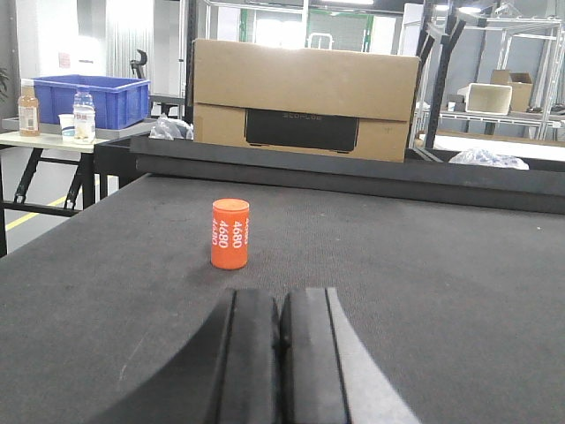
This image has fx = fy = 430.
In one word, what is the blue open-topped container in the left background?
Bin
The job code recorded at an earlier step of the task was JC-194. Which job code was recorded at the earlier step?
JC-194
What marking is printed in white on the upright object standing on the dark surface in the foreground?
The number 4680
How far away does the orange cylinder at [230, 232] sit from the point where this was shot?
The depth is 51.3 cm.
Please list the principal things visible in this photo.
An orange cylinder on a dark table, a large cardboard box, a blue bin, bottles, a cup, clear plastic wrapping, metal shelving and dark gripper fingers are visible.
